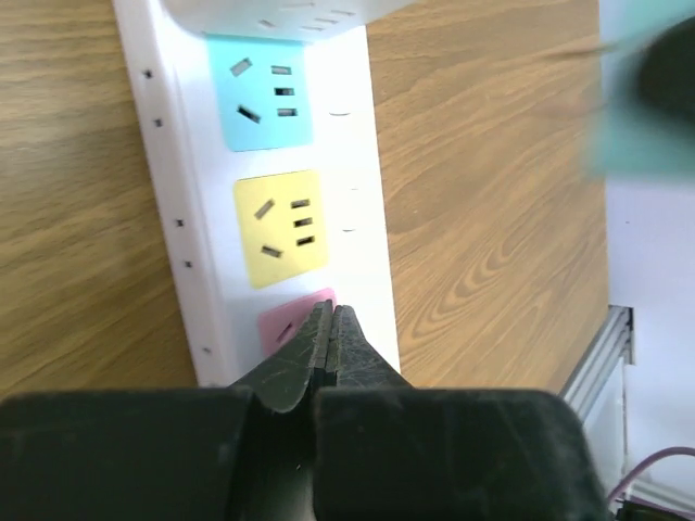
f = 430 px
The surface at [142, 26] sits 4.4 in from the camera.
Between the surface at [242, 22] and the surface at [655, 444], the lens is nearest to the surface at [242, 22].
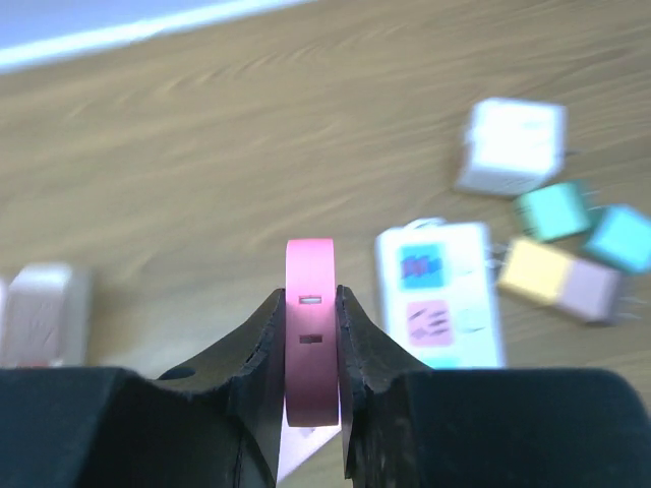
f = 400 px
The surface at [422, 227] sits 13.3 in from the camera.
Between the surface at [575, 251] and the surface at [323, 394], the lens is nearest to the surface at [323, 394].
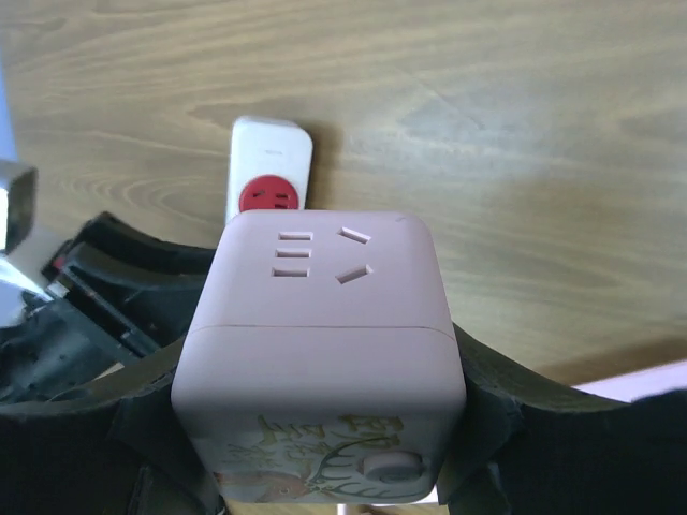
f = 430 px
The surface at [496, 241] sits 8.8 in from the camera.
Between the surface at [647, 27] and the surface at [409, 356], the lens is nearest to the surface at [409, 356].
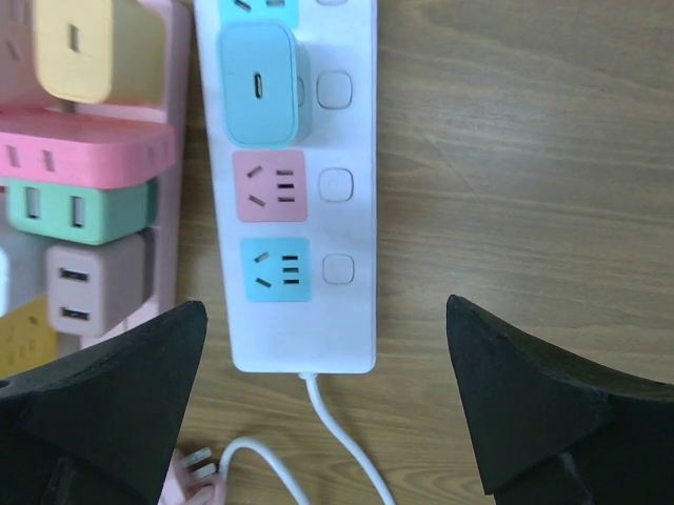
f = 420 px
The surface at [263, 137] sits 5.8 in from the camera.
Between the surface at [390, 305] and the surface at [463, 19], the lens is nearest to the surface at [463, 19].
